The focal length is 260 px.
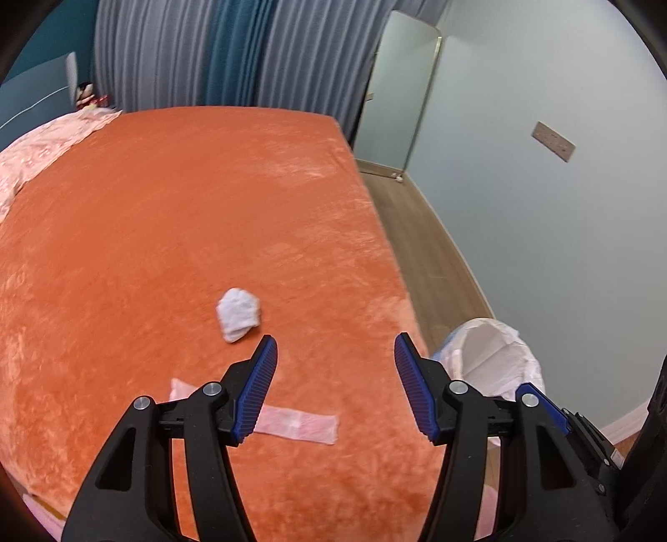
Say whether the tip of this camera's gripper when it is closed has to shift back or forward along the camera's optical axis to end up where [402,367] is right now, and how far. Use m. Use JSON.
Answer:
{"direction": "back", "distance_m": 0.024}

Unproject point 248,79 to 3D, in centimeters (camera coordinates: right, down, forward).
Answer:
(-61.0, -135.9, 137.1)

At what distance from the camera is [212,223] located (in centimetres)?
49.3

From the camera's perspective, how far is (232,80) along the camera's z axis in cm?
135.5

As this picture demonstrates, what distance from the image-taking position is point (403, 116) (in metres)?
1.78

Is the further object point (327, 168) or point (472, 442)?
point (327, 168)

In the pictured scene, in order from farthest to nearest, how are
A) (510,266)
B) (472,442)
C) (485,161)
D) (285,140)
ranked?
(485,161)
(510,266)
(285,140)
(472,442)

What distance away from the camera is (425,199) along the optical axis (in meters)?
1.78

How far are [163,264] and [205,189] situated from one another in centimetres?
26.0

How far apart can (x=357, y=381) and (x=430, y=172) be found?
176.1cm

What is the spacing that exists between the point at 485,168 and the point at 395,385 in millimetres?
1353

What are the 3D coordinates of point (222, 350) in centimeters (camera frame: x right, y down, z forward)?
(-15.7, 11.1, 32.6)

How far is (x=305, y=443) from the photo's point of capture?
26.5cm

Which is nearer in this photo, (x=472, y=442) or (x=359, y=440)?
(x=472, y=442)

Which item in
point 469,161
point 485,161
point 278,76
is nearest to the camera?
point 485,161

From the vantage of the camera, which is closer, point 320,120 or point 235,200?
point 235,200

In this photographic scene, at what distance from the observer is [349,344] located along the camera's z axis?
380 mm

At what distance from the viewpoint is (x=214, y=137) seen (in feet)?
2.66

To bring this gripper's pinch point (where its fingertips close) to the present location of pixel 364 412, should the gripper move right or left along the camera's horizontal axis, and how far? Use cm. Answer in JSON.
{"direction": "right", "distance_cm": 4.2}

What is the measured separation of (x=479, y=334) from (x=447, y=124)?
63.94 inches

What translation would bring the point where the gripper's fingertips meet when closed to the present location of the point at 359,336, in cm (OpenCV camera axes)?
(4.0, 6.7, 26.4)

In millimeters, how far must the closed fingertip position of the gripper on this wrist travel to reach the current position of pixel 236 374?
55

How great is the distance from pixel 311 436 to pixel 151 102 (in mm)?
2326

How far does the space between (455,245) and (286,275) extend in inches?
51.81

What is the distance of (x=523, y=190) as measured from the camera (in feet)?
3.09

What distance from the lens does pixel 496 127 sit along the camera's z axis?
1.05m

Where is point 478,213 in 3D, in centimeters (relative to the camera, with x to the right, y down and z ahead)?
(81.2, -32.7, 125.9)
